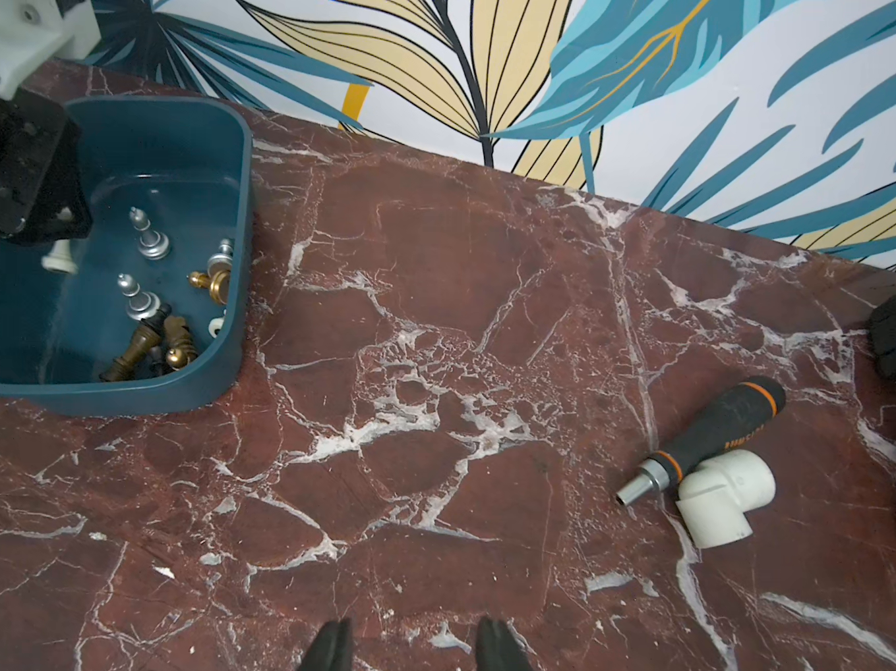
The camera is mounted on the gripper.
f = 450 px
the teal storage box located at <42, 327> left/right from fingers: 272 mm to the left
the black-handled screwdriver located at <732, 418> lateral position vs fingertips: 232 mm to the right
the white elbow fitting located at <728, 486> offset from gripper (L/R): 210 mm to the right
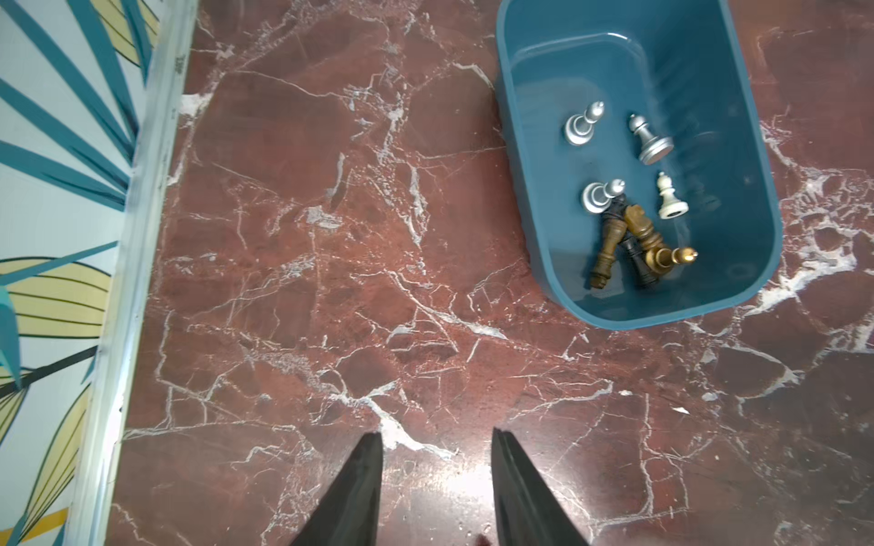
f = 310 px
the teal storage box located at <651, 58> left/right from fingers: 189 mm to the right
